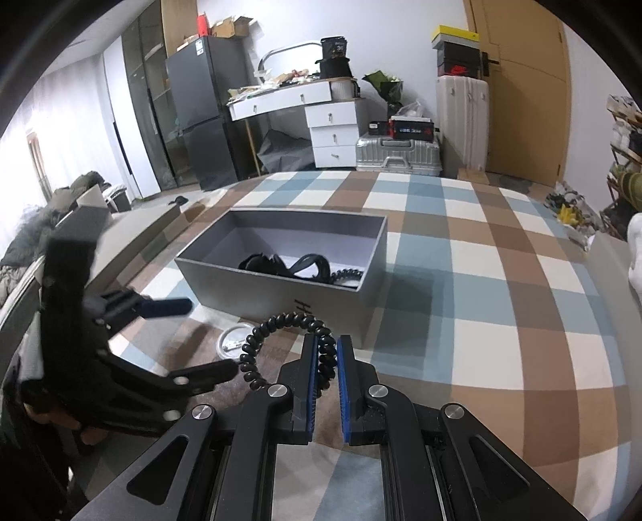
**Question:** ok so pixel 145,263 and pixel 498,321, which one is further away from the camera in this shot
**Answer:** Pixel 145,263, I'd say.

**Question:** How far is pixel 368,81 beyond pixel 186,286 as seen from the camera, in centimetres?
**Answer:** Just about 102.0 cm.

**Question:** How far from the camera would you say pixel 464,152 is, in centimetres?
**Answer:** Its depth is about 118.1 cm.

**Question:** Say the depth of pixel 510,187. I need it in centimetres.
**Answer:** Its depth is about 135.7 cm.

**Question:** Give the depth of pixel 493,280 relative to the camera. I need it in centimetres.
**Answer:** It's roughly 21.9 cm from the lens.

